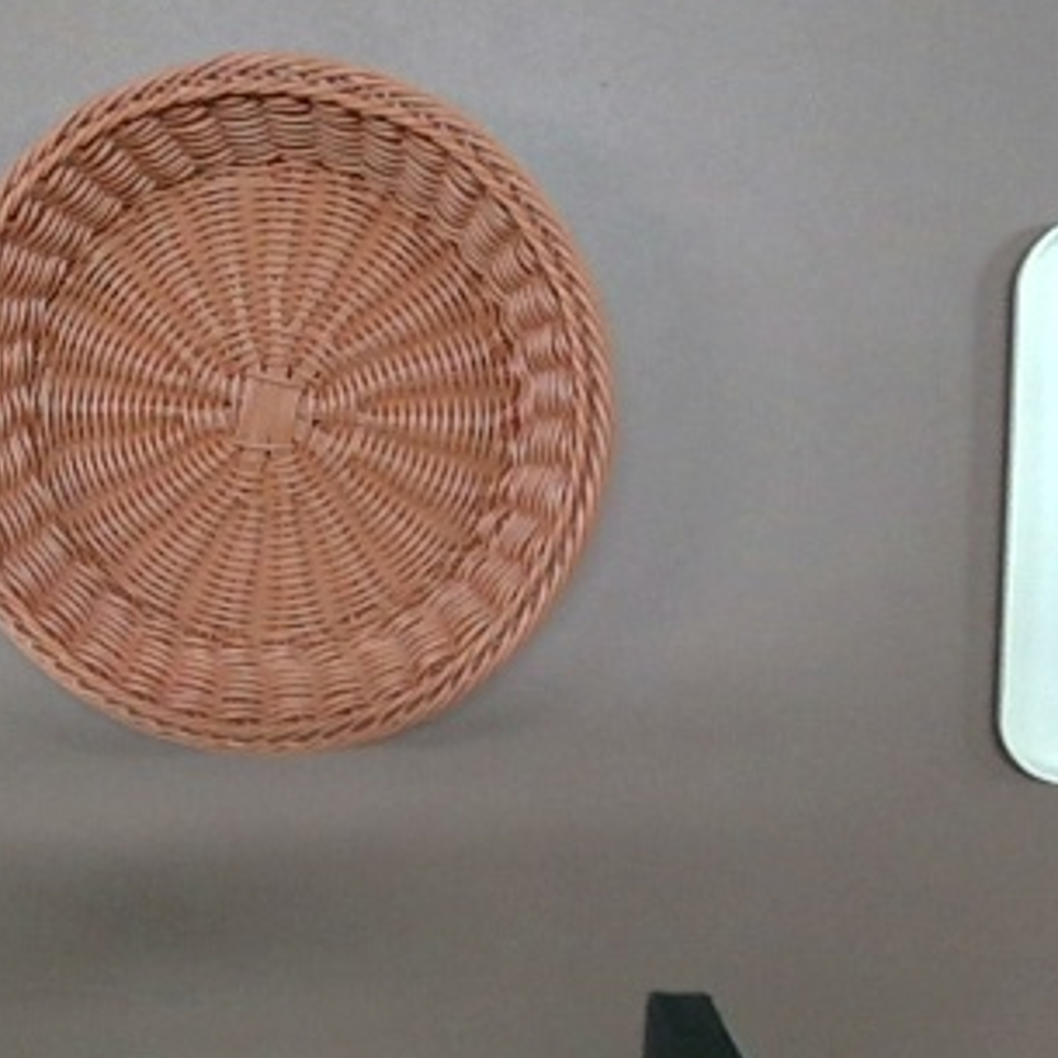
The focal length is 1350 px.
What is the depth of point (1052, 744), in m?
0.644
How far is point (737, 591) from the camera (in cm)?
63.6
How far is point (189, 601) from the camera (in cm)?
62.3
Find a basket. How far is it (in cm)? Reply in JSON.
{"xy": [268, 400], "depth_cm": 61.0}
